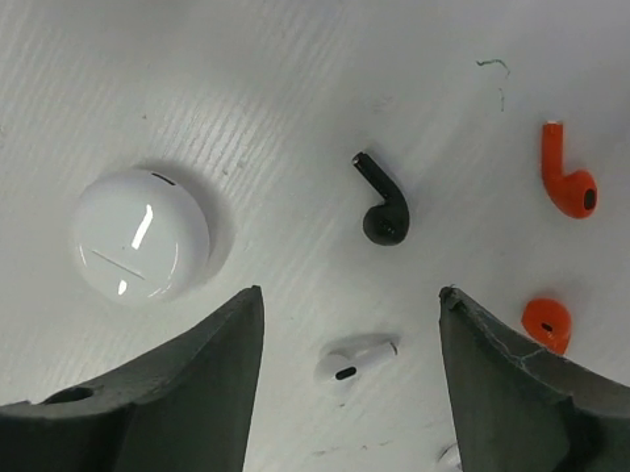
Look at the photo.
To nest the orange-red earbud at [572, 192] onto the black earbud at [386, 221], which horizontal direction must the orange-red earbud at [572, 192] move as the camera sees it: right or left?
Options: left | right

left

Is the black earbud at [386, 221]'s center x pixel coordinate less than the orange-red earbud at [572, 192]'s?
Options: no | yes

yes

